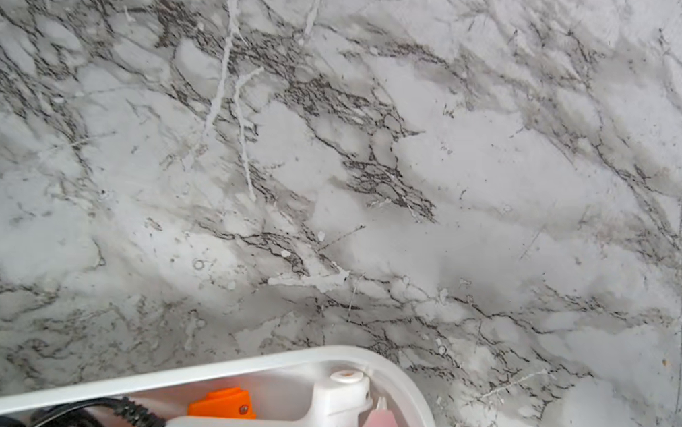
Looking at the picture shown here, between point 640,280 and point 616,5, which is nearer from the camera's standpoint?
point 640,280

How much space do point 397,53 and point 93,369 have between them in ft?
0.829

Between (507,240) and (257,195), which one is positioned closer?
(257,195)

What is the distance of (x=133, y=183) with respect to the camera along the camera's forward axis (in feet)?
0.878

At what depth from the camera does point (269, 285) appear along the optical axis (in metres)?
0.267

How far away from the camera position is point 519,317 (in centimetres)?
28.9

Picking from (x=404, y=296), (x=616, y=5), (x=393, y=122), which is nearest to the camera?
(x=404, y=296)

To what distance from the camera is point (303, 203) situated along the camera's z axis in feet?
0.924

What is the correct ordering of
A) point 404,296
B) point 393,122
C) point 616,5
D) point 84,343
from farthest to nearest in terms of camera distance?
point 616,5, point 393,122, point 404,296, point 84,343

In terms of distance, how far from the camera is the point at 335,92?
0.991ft

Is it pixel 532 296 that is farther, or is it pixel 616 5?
pixel 616 5

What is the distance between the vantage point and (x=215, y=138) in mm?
281

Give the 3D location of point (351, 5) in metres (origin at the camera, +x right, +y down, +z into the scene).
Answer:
(0.010, -0.129, 0.319)

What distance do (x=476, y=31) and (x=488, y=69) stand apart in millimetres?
28

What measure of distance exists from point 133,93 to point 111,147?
0.032m

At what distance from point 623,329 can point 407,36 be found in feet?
0.820

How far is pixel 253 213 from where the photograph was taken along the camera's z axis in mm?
275

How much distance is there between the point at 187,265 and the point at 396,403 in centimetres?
13.4

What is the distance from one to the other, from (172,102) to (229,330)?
0.126m

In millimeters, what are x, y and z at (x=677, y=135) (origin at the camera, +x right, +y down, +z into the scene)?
(281, -61, 351)

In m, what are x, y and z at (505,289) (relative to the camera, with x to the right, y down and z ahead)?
(0.112, 0.048, 0.292)

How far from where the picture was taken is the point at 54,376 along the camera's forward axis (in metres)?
0.239

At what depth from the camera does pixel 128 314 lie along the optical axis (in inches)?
9.88
